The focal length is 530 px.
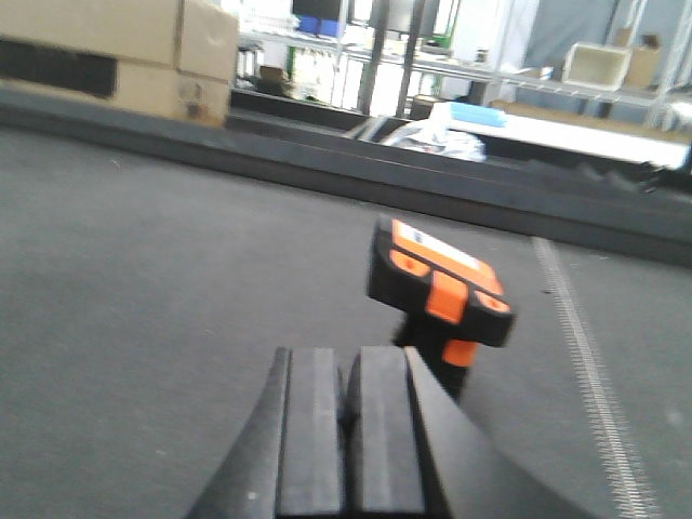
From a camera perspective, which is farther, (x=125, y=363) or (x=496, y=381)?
(x=496, y=381)

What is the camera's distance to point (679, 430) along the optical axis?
0.492 meters

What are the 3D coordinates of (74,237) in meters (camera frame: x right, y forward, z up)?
(-0.332, 0.662, 0.010)

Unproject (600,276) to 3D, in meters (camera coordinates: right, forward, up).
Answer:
(0.375, 0.789, -0.046)

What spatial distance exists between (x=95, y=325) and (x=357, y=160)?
52.7cm

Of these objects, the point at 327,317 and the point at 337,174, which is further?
the point at 337,174

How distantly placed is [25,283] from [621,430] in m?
0.589

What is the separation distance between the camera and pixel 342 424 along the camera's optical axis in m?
0.093

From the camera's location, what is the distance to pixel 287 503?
76 millimetres

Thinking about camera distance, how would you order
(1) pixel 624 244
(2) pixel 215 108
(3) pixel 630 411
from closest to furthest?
(3) pixel 630 411, (1) pixel 624 244, (2) pixel 215 108

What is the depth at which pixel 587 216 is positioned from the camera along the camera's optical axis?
0.878 m

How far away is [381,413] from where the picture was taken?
0.095 meters

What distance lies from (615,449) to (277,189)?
0.648 m

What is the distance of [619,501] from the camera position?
40.5 cm

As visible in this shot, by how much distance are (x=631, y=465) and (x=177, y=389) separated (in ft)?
1.236

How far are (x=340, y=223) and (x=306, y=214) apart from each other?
2.21 inches

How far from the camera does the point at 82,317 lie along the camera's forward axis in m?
0.514

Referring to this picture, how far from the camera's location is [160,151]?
990 millimetres

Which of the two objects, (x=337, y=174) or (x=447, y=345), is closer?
(x=447, y=345)

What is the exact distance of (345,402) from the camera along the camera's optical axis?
0.101 m

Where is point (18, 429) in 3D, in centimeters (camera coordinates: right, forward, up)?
(-23.0, 38.2, -13.1)

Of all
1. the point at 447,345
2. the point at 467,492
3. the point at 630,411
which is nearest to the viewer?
the point at 467,492

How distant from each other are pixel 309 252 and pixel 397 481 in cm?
63.8
